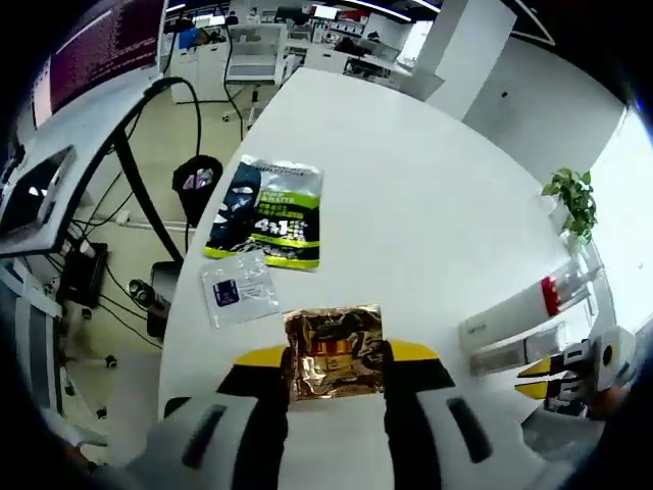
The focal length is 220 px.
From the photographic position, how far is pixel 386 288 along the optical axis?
22.2 centimetres

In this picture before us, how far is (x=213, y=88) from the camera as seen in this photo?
1.610 meters

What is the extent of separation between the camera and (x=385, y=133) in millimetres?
432

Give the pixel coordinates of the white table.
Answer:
(429, 214)

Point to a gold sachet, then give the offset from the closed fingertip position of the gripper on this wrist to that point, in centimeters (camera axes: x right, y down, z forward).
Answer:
(334, 349), offset (0.5, 0.9, -1.1)

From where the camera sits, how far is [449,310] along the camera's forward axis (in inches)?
8.87

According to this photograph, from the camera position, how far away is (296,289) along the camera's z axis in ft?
0.651

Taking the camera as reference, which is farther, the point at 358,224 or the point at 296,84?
the point at 296,84

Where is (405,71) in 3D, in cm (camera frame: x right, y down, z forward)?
(88.3, -203.0, 179.8)

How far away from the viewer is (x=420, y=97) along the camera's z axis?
1.540 m

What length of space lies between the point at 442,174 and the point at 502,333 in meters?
0.355

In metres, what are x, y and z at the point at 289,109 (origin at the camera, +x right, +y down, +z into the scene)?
(-0.089, -0.295, 0.397)

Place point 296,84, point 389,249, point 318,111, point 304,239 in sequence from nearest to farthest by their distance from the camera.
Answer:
point 304,239, point 389,249, point 318,111, point 296,84

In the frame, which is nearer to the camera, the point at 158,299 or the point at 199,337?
the point at 199,337

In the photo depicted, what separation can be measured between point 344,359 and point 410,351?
0.042 metres

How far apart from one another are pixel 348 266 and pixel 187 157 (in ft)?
5.520

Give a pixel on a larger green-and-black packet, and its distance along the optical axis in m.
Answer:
(268, 213), 0.233 m

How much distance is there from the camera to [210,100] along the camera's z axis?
1.748 meters

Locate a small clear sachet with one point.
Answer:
[241,289]

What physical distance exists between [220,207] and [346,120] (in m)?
0.343

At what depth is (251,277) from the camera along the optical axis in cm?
19.2
